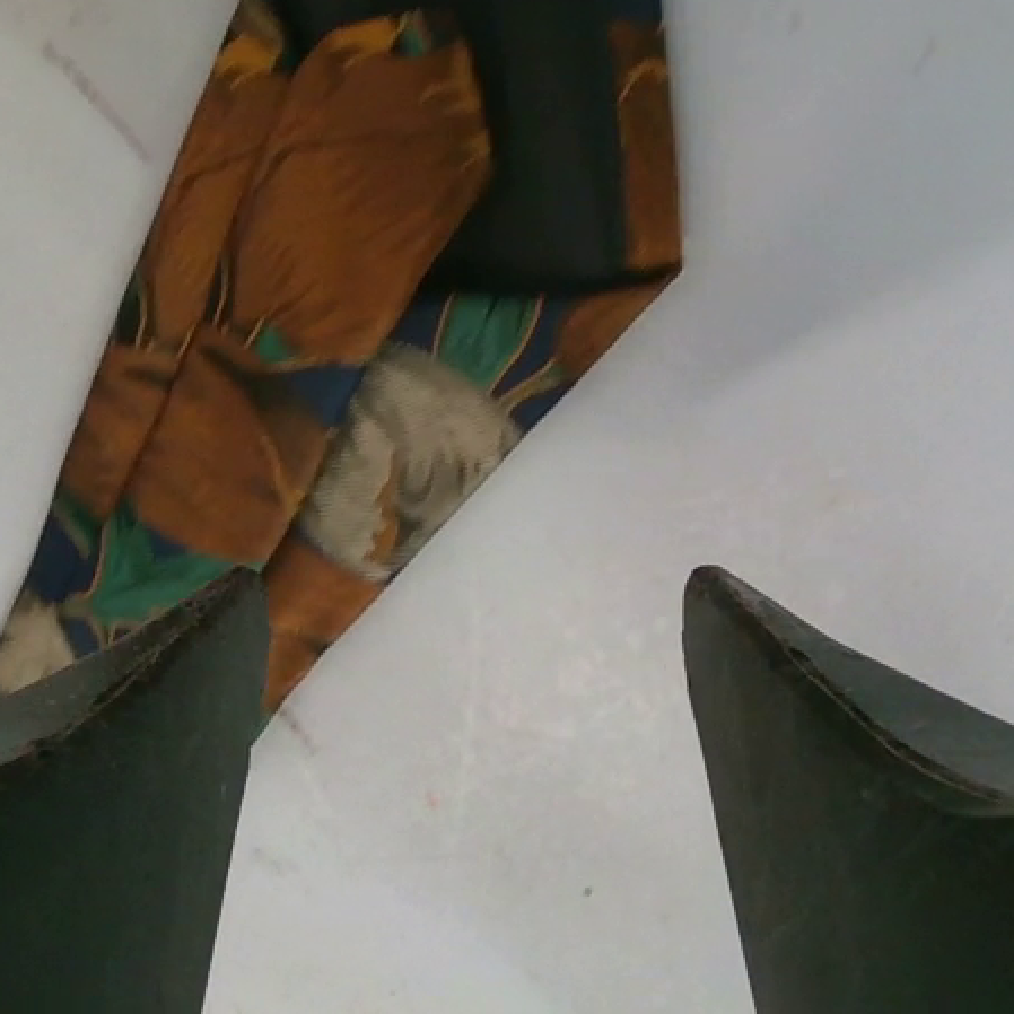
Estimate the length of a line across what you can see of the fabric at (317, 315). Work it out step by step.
Physical span ≈ 8.0 cm
Endpoints: (146, 249), (550, 405)
Span in pixels = sqrt((550 - 146)^2 + (405 - 249)^2) = 433 px
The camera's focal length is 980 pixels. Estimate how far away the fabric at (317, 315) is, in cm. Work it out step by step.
Depth = focal length * physical span / span in pixels = 980 * 8.0 / 433 = 18.1 cm
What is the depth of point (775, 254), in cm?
15.3
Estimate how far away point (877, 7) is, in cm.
13.4
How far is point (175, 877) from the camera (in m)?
0.105
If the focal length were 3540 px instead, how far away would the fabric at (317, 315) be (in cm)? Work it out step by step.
Depth = focal length * physical span / span in pixels = 3540 * 8.0 / 433 = 65.4 cm
